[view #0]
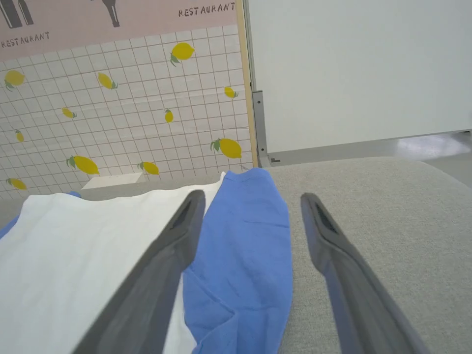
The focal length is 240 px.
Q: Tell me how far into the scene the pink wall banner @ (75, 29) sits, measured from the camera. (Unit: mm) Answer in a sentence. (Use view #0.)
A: The estimated depth of the pink wall banner @ (75, 29) from the camera is 750 millimeters.
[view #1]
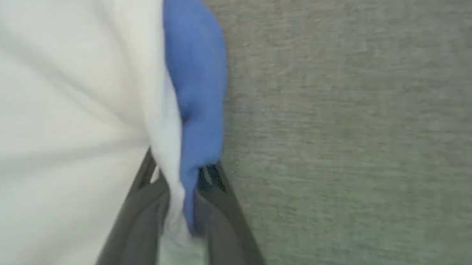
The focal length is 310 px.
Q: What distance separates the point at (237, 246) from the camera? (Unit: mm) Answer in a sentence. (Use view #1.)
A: The camera sees the point at (237, 246) at a depth of 68 millimeters.
